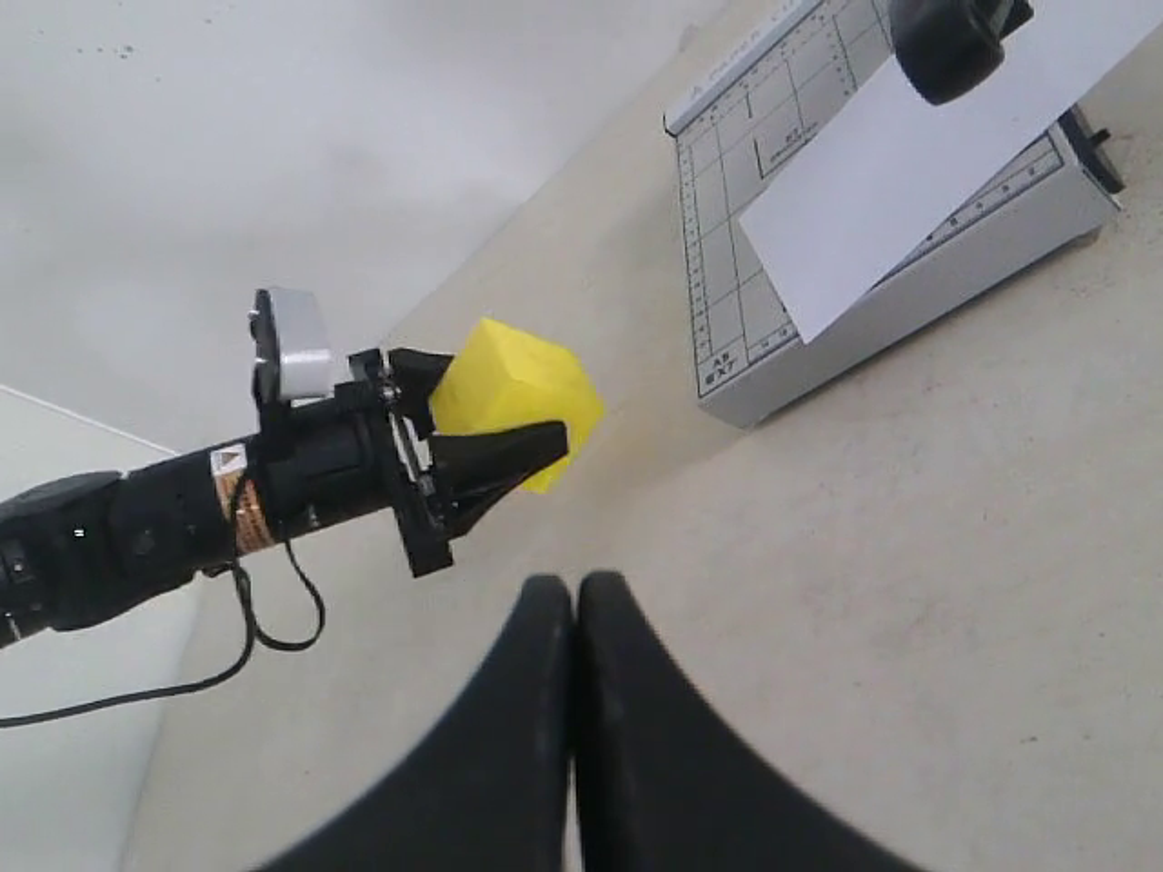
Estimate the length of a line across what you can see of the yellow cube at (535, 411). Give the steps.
Physical span ~ 7.9 cm
Edges: (454, 359), (584, 443)
Apparent span = sqrt((584 - 454)**2 + (443 - 359)**2) = 155 px
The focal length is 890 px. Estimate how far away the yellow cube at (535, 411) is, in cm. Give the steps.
Distance = focal length * physical span / apparent span = 890 * 7.9 / 155 = 45.4 cm
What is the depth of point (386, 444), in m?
0.422
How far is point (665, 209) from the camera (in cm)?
59.3
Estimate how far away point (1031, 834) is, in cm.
26.5
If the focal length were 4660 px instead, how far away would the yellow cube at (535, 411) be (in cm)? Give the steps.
Distance = focal length * physical span / apparent span = 4660 * 7.9 / 155 = 237.5 cm
